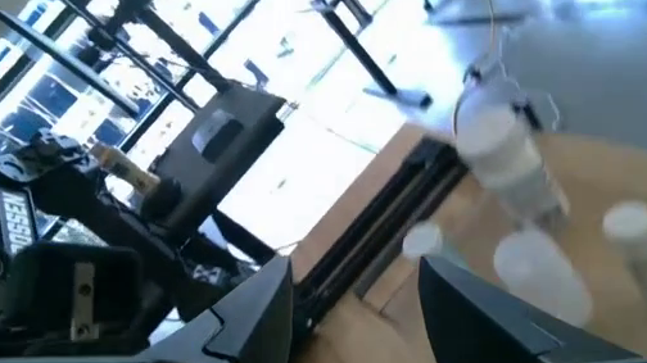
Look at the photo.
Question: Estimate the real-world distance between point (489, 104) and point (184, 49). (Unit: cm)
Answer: 148 centimetres

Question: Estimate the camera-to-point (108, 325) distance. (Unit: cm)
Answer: 21 centimetres

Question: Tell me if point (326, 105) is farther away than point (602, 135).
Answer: yes

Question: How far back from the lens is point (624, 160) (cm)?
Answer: 28 centimetres

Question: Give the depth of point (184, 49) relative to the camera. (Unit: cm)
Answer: 124 centimetres

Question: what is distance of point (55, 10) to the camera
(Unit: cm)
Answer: 289 centimetres

